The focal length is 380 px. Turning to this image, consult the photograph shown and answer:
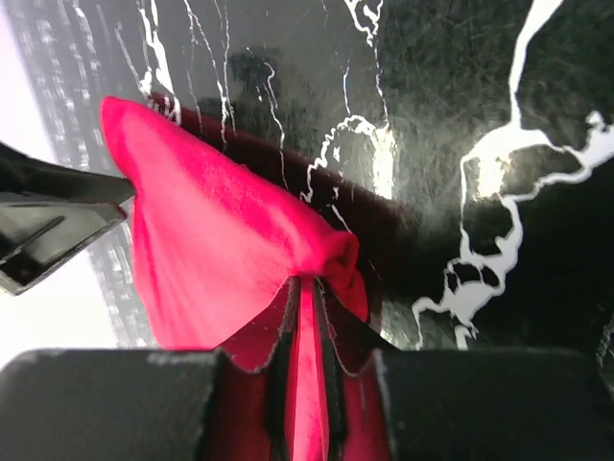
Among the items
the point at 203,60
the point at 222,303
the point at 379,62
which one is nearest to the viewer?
the point at 379,62

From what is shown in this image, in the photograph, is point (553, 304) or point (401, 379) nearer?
point (401, 379)

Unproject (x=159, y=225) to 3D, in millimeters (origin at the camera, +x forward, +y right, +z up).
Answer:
(244, -99, 6)

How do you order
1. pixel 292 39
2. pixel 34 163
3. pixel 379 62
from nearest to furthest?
pixel 379 62 → pixel 292 39 → pixel 34 163

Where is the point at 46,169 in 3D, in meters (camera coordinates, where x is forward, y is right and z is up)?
(0.269, -0.192, 0.047)

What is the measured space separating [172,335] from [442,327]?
9.09 inches

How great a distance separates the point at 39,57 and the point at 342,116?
511 millimetres

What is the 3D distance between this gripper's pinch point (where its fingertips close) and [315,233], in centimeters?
3.0

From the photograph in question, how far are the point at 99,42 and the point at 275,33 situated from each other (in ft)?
0.71

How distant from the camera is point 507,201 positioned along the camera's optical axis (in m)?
0.09

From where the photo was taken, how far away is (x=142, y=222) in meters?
0.28

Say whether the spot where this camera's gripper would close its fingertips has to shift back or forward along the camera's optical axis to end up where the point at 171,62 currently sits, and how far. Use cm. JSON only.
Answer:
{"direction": "forward", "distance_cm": 5.0}

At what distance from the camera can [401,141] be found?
10.8cm

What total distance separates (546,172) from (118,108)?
240 mm

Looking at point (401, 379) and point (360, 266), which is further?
point (360, 266)

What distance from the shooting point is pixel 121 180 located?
0.28m

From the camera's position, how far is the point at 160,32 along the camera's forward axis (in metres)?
0.20

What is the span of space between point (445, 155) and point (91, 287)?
826 mm

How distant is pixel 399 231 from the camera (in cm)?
11.9

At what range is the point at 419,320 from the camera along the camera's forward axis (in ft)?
0.41

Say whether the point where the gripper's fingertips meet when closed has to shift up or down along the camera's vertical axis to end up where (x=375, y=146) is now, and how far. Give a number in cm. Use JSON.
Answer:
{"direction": "up", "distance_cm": 4.6}

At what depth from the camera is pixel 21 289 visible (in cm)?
24.6

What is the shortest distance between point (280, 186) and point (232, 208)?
2.5cm

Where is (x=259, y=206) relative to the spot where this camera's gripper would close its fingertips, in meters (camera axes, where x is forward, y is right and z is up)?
(0.001, -0.019, 0.030)

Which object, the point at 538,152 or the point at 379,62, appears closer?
the point at 538,152

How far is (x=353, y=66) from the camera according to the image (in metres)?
0.11

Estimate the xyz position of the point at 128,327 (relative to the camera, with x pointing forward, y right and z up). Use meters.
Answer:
(0.610, -0.299, -0.151)
